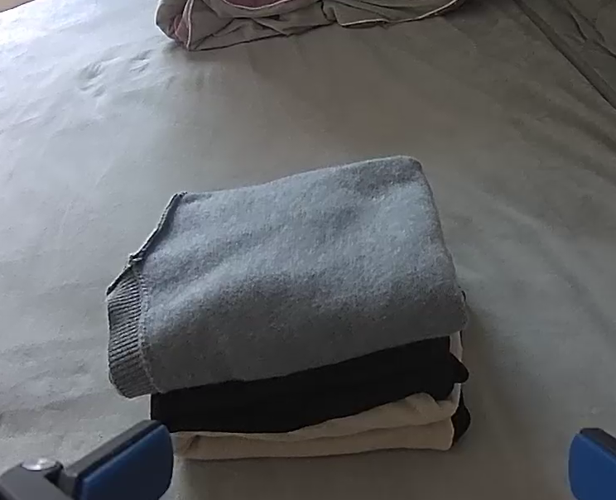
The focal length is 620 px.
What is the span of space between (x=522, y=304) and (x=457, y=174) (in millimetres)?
159

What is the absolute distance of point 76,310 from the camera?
1.632ft

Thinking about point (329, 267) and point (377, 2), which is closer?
point (329, 267)

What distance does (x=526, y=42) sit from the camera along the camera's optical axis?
0.69 m

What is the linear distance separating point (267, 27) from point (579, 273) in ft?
1.84

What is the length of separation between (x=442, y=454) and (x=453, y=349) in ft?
0.23

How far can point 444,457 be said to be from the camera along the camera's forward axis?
352mm

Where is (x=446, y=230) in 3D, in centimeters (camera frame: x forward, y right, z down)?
(48.3, 11.1, -1.6)

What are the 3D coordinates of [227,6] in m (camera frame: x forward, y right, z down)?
(0.787, -0.115, -0.333)

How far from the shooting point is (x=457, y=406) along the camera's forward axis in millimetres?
351

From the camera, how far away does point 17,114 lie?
0.80 metres

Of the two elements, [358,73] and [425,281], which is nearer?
[425,281]

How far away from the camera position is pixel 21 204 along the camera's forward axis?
0.63 meters

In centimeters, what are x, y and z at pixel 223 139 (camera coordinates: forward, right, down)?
(64.4, -9.2, -11.8)

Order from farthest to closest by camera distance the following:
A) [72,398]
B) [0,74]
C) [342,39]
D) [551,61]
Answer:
1. [0,74]
2. [342,39]
3. [551,61]
4. [72,398]

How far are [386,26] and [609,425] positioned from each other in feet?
2.00

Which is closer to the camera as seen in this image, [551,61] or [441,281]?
[441,281]

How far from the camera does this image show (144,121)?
704 mm

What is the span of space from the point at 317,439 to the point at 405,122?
1.209ft

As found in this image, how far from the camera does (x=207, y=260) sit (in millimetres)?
361

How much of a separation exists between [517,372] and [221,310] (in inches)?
7.80

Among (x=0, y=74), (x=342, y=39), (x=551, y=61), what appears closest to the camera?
(x=551, y=61)

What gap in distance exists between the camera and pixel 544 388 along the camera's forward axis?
367 mm
